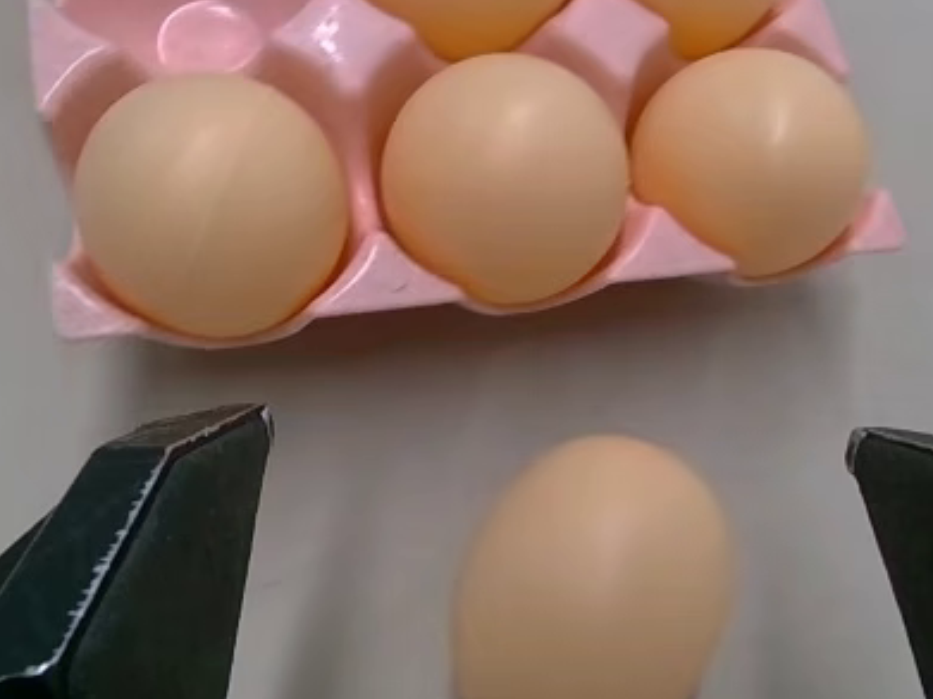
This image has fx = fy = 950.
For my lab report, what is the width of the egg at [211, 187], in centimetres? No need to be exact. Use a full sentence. Width-wise, the egg at [211, 187] comes in at 4 cm.
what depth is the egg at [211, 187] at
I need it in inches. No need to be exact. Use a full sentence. In camera coordinates, the egg at [211, 187] has a depth of 5 in.
